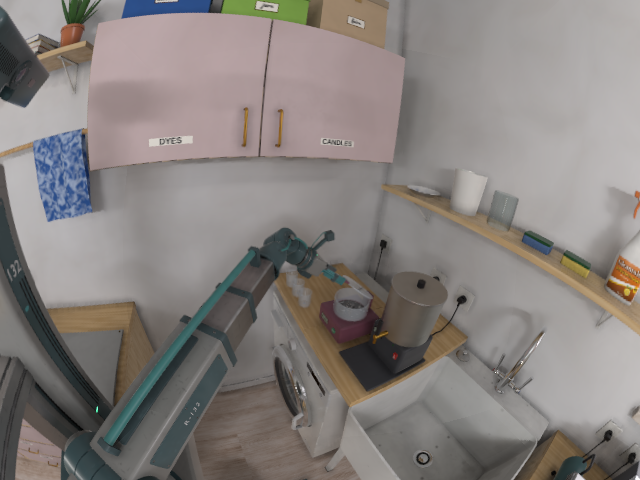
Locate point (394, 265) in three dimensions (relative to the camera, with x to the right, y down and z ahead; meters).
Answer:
(0.395, 0.135, 1.289)

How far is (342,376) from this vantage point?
0.707 metres

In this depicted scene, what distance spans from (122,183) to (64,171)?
0.824ft

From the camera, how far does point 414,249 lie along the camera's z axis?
3.765 ft

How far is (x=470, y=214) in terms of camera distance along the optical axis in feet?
2.417

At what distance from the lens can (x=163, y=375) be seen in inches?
11.00

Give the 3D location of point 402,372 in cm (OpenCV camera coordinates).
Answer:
(26.9, 43.2, 71.1)

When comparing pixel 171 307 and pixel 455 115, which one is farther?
pixel 171 307

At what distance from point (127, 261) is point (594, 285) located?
1595mm

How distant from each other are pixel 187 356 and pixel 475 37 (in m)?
1.306

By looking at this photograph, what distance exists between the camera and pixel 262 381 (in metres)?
1.521

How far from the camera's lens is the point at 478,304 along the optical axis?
32.98 inches

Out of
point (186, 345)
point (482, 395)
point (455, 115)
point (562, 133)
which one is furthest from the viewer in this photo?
point (455, 115)

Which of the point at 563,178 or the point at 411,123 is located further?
the point at 411,123

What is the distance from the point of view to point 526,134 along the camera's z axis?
0.581 metres

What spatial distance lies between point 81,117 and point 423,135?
1.416 meters

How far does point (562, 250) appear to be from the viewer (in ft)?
1.716

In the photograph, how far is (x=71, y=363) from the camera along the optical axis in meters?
0.234

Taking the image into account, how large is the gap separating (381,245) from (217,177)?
0.884 m

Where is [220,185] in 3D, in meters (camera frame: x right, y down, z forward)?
(-0.393, -0.215, 0.924)

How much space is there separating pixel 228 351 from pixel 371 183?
1077mm

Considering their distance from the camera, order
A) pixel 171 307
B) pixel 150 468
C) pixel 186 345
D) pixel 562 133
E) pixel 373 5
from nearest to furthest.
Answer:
pixel 150 468
pixel 186 345
pixel 562 133
pixel 373 5
pixel 171 307

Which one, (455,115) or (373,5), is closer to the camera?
(373,5)
